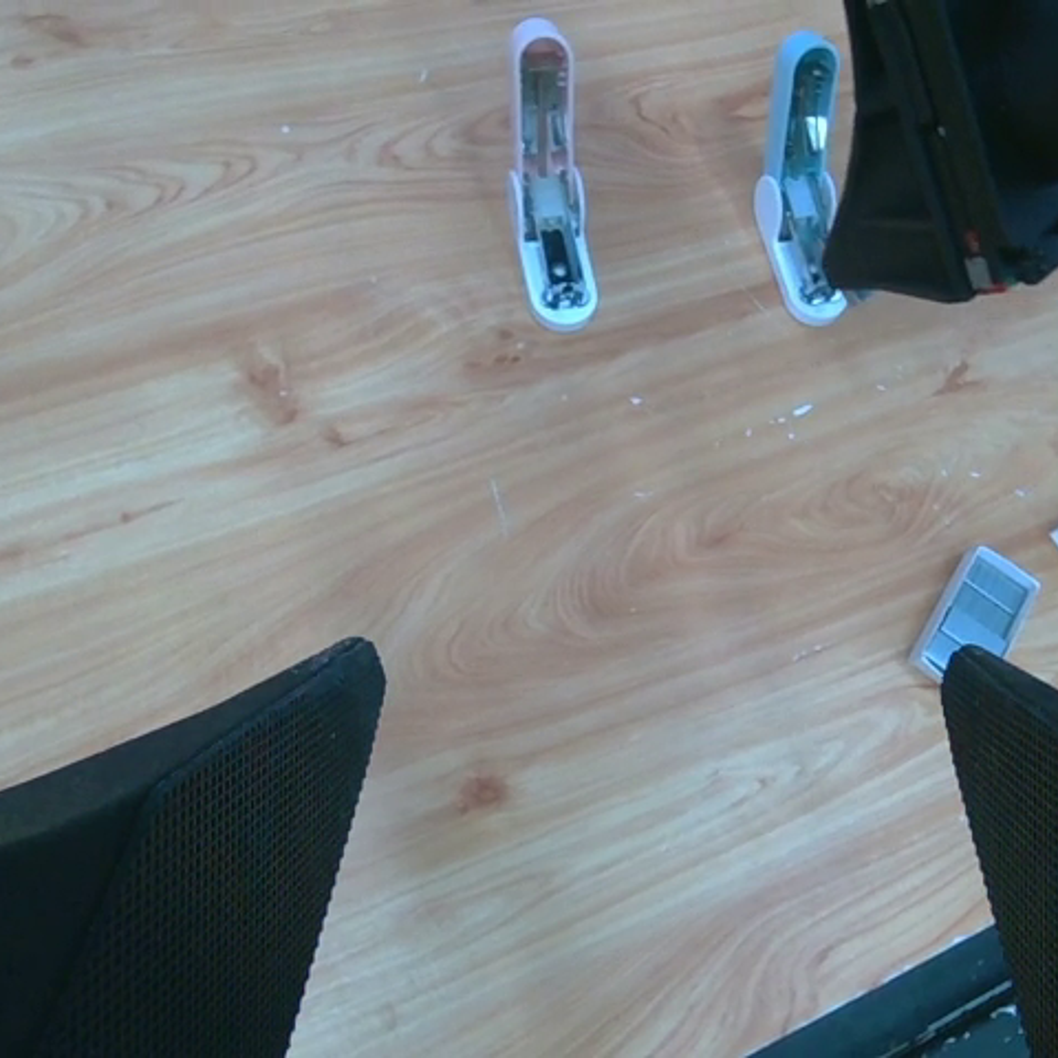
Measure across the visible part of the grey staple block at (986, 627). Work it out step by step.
True size ≈ 3.3 cm
Edges: (940, 601), (1015, 643)
Size in the image = √((1015 - 940)² + (643 - 601)²) = 86 px
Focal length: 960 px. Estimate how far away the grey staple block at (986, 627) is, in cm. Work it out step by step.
Depth = focal length × true size / size in the image = 960 × 3.3 / 86 = 36.8 cm
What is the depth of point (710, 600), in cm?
36.5
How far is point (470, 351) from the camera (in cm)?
37.6
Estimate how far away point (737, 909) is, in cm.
33.3
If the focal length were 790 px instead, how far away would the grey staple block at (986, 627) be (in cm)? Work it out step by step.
Depth = focal length × true size / size in the image = 790 × 3.3 / 86 = 30.3 cm
